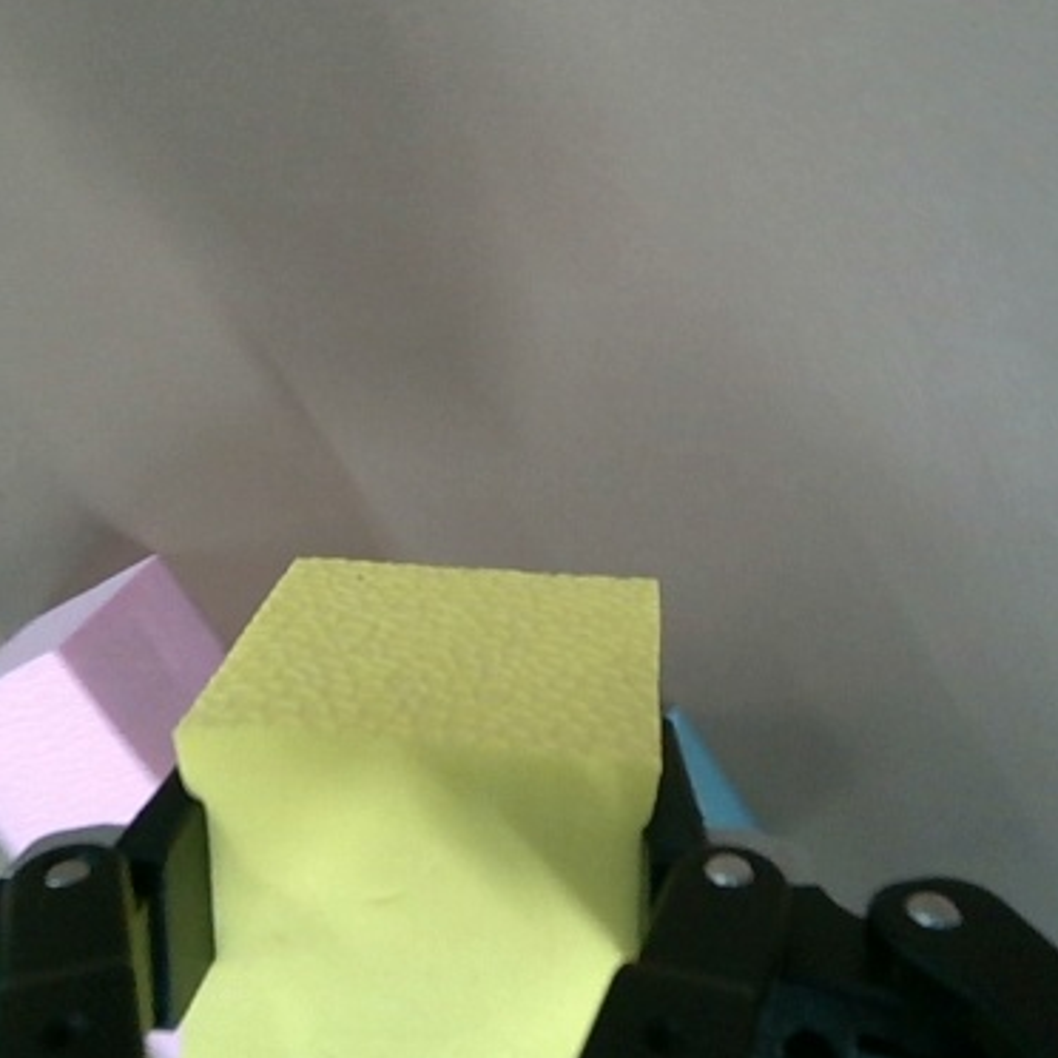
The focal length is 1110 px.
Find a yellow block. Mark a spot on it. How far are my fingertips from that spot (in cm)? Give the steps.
Where the fingertips would meet: pixel (437, 813), depth ≈ 16.4 cm
Yellow block: pixel (419, 752), depth ≈ 12.6 cm
Ahead = object depth - fingertip depth = 12.6 - 16.4 = -3.8 cm
Right of the fingertips ≈ 0.0 cm
Down from the fingertips ≈ -2.1 cm
Straight-line distance = √(ahead² + right² + down²) = √((-3.8)² + 0.0² + (-2.1)²) = 4.3 cm
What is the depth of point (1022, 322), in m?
0.289
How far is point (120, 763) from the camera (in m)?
0.310
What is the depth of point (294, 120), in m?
0.306
